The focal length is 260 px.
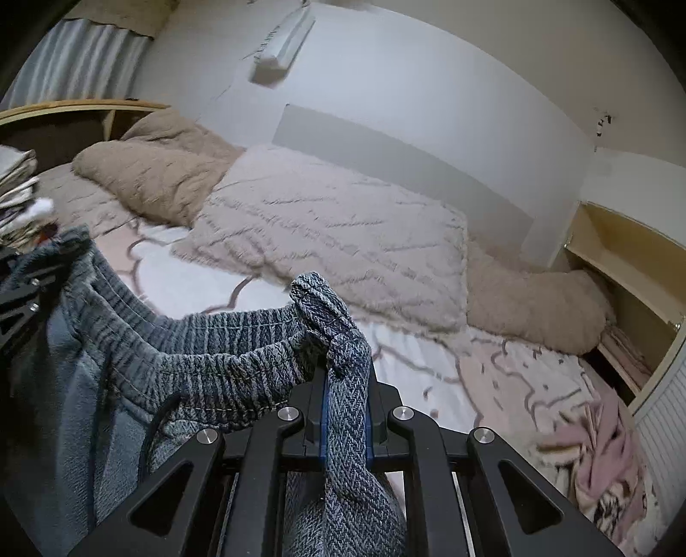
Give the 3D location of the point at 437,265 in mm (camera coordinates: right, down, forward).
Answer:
(213, -63, 579)

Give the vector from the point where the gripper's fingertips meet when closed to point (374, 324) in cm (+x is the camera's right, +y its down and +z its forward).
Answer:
(5.5, 2.5, 36.8)

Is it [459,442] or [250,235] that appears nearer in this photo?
[459,442]

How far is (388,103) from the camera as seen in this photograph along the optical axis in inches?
30.49

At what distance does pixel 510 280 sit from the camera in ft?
2.35

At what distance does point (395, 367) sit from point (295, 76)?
1.02 m

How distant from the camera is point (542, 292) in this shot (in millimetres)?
719

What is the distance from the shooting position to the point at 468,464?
56 mm

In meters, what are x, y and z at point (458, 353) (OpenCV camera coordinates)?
(0.234, 0.125, 0.502)

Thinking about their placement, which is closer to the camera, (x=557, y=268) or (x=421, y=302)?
(x=421, y=302)

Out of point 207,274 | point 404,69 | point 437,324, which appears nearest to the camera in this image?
point 207,274

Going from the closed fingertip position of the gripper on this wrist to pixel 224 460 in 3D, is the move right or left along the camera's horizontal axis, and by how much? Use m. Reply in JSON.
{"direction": "left", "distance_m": 0.035}

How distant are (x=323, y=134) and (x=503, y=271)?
30.81 inches

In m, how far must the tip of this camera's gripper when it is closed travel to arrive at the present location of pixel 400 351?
0.34

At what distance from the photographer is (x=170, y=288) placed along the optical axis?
1.229 ft

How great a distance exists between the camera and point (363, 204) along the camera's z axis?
58.8cm

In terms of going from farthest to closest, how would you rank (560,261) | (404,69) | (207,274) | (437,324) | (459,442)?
(560,261)
(404,69)
(437,324)
(207,274)
(459,442)

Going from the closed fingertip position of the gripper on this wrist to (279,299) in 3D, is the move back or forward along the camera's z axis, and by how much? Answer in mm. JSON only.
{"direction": "forward", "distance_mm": 337}

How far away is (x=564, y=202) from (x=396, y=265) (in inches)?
40.92

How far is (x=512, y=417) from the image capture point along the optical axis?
36.5 centimetres

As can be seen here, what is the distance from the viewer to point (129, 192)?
445 mm

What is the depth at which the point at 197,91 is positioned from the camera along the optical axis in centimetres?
72.7

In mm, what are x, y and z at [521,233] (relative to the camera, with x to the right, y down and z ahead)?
(778, -261, 958)

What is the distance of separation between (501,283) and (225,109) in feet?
3.88

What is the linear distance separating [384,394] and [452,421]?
12.77 inches

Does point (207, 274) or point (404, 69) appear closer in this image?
point (207, 274)

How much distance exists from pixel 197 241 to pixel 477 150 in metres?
1.00
